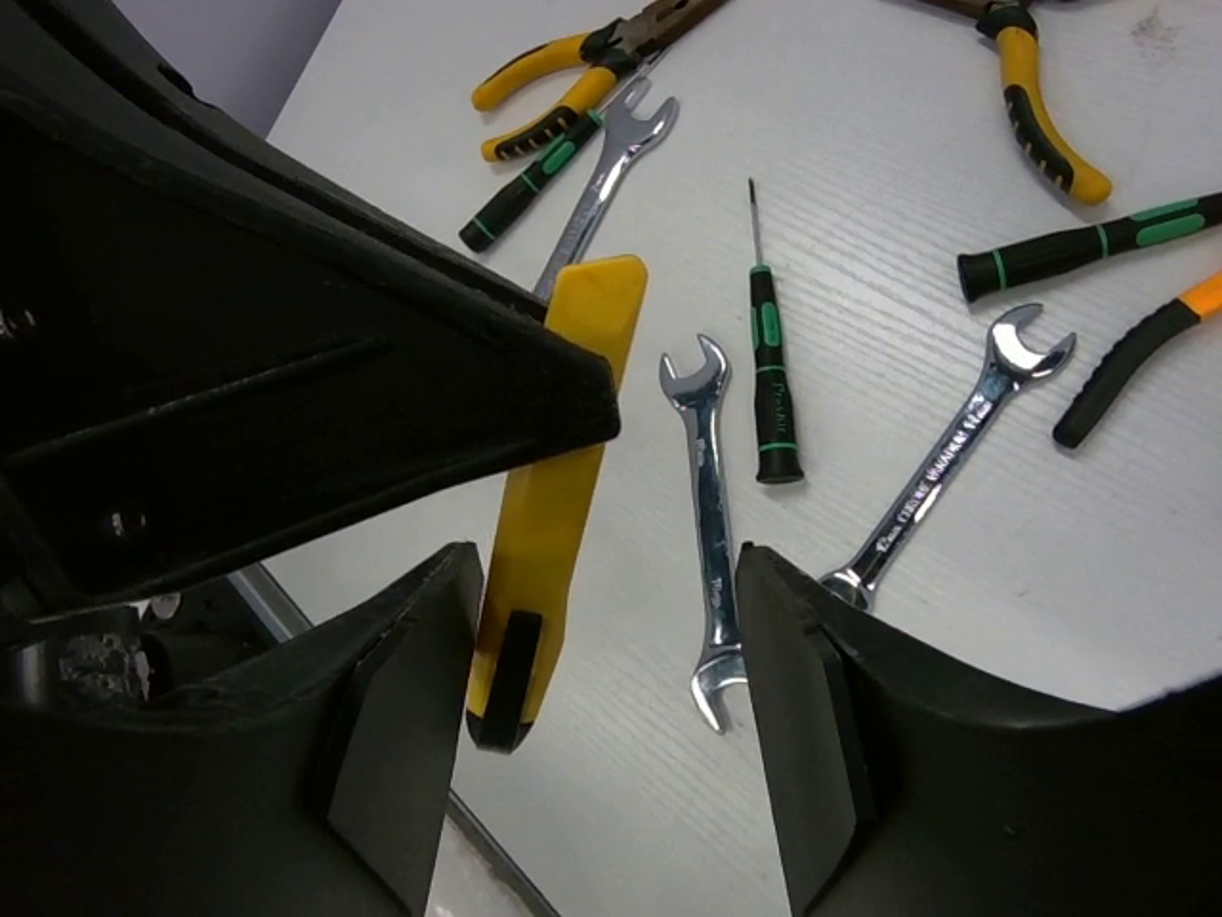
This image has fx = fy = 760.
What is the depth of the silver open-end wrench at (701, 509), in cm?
32.9
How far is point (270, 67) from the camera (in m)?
0.543
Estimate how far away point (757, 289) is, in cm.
33.1
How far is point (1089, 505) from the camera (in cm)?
26.7
